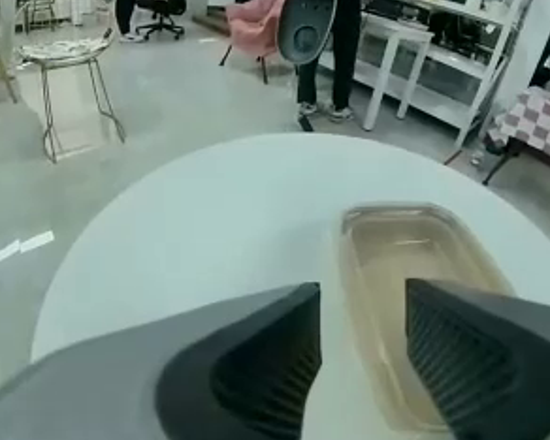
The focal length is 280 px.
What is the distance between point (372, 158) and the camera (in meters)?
0.373

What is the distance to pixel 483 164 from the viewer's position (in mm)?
1642

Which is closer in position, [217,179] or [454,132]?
[217,179]

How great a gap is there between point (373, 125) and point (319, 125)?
39.0 cm

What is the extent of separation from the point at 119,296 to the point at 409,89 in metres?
2.303

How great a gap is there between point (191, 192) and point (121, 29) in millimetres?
3677

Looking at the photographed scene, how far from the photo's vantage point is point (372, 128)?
1831mm

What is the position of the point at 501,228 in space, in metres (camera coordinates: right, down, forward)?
(0.280, 0.026, 0.291)

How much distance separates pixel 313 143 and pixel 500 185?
5.860 ft

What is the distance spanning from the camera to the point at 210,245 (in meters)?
0.270

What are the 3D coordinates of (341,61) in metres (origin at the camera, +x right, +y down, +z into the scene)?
(0.392, -1.007, 1.583)

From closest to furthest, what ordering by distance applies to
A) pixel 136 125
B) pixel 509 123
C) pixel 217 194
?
pixel 217 194, pixel 509 123, pixel 136 125

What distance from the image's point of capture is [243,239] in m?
0.279

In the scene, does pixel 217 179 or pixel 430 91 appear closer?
pixel 217 179

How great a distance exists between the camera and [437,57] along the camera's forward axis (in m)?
1.685

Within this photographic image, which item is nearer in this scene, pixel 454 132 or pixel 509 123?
pixel 509 123

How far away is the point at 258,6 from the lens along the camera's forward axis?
7.175ft

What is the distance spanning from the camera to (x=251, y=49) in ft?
7.178

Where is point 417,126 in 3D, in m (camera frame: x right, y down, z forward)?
(1.116, -0.717, 1.975)

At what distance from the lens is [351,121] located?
6.348 ft

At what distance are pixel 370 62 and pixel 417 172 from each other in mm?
3101

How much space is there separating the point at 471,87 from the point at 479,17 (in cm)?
129.6

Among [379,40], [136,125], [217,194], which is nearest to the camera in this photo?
[217,194]
